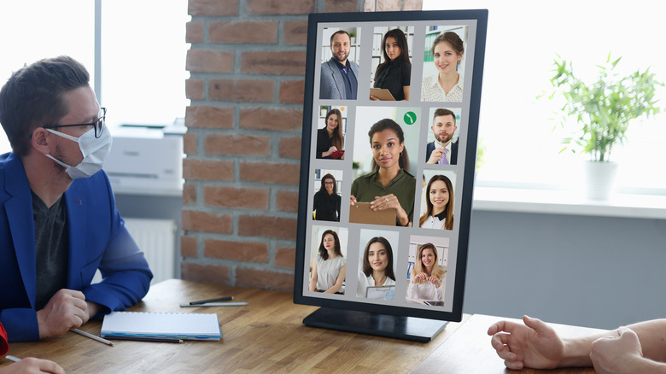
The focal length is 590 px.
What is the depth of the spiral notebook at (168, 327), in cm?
126.5
